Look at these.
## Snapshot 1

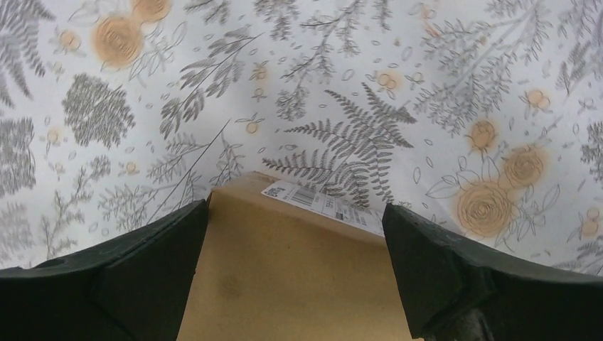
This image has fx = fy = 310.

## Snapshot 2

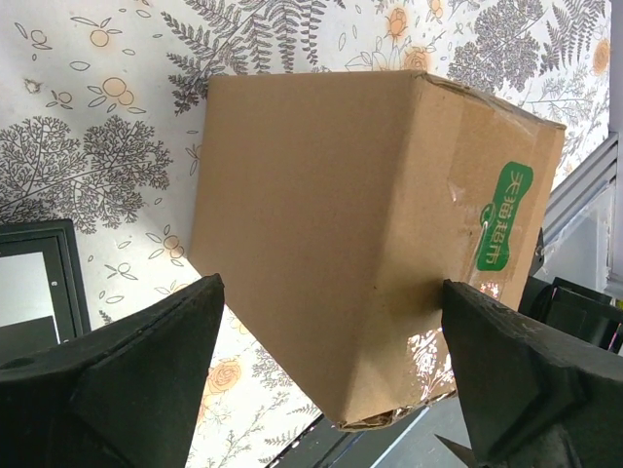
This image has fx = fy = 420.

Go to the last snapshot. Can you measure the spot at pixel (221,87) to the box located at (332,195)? Estimated: 0.132 m.
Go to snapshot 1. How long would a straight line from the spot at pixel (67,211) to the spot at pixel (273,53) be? I get 0.221 m.
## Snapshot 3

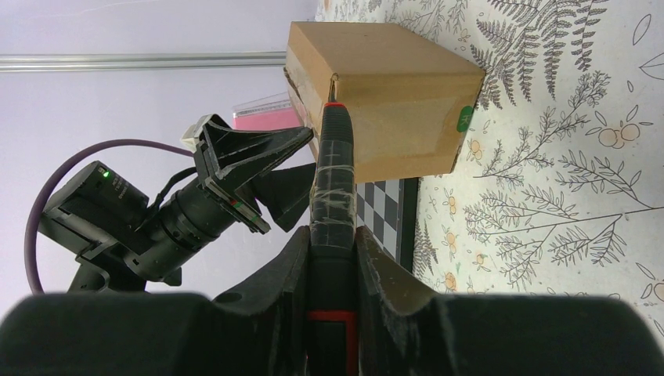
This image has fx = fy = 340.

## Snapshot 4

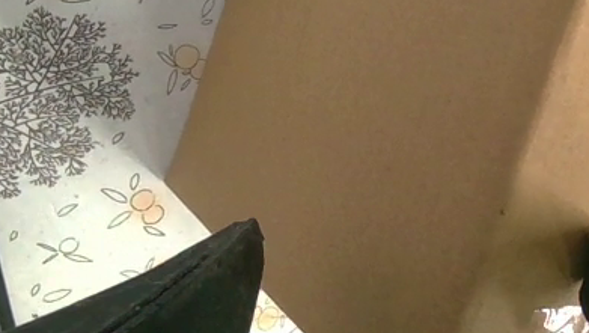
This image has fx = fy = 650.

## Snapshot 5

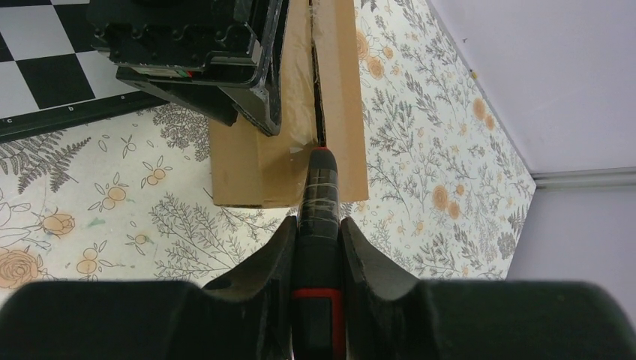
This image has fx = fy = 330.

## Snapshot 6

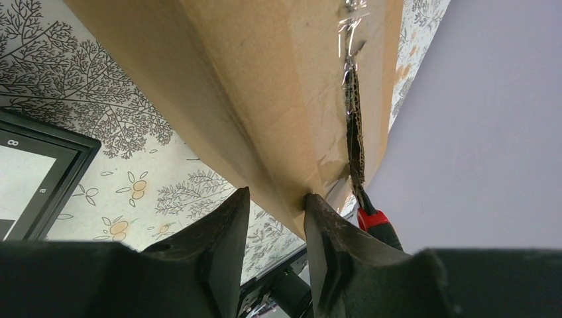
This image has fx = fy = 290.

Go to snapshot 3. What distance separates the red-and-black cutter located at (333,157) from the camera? I'd estimate 0.150 m.
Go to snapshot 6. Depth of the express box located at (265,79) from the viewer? I'd estimate 0.083 m.
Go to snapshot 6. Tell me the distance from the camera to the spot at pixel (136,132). It's about 0.188 m away.
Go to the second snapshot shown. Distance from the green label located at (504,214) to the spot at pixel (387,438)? They're about 0.398 m apart.
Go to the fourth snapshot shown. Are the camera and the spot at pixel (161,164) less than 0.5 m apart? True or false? True
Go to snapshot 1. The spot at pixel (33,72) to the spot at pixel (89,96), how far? Close to 0.052 m.
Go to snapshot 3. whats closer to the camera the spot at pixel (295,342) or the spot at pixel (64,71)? The spot at pixel (295,342) is the nearer one.
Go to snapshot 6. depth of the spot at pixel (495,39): Looks like 0.526 m.
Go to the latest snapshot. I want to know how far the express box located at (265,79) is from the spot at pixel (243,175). Estimated: 0.074 m.
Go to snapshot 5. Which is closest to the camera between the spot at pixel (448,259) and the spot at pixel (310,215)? The closer one is the spot at pixel (310,215).
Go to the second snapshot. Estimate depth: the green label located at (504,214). About 0.154 m from the camera.
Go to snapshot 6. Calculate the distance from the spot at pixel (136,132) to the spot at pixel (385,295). The distance is about 0.186 m.
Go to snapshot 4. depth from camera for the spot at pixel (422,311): The depth is 0.129 m.
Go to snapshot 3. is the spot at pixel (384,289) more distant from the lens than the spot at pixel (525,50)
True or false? False
